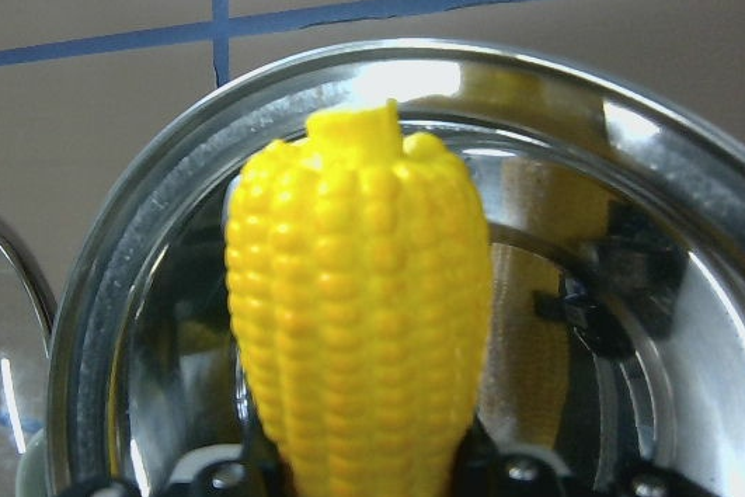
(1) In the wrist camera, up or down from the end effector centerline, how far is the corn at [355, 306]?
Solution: You need 1.5 in up.
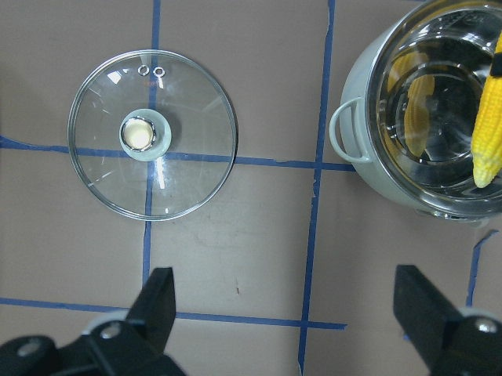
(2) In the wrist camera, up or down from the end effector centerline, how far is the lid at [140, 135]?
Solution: You need 1.6 in up.
